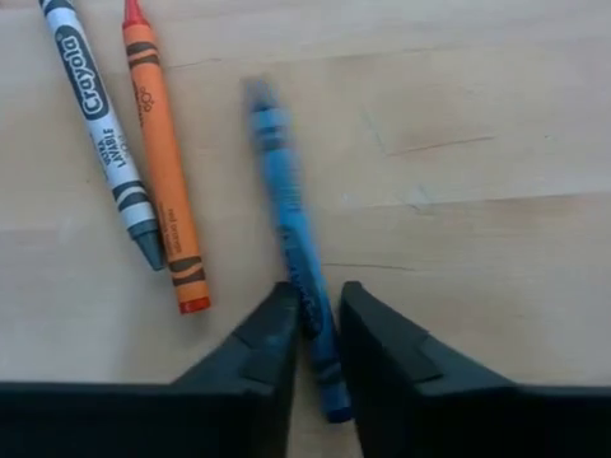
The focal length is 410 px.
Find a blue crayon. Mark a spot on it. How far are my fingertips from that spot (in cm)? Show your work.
Where the fingertips would meet: pixel (320, 304), depth ~ 11.0 cm
Blue crayon: pixel (267, 115), depth ~ 10.0 cm
Ahead = object depth - fingertip depth = 10.0 - 11.0 = -1.0 cm
Right of the fingertips ~ -1.4 cm
Down from the fingertips ~ -4.8 cm
Total distance = sqrt(ahead**2 + right**2 + down**2) = sqrt((-1.0)**2 + (-1.4)**2 + (-4.8)**2) = 5.1 cm
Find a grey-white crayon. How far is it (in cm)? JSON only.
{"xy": [108, 139], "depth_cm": 10.1}
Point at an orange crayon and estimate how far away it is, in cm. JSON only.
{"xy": [182, 248], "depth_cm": 9.6}
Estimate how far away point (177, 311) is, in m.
0.101
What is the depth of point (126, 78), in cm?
10.6
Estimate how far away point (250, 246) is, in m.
0.101
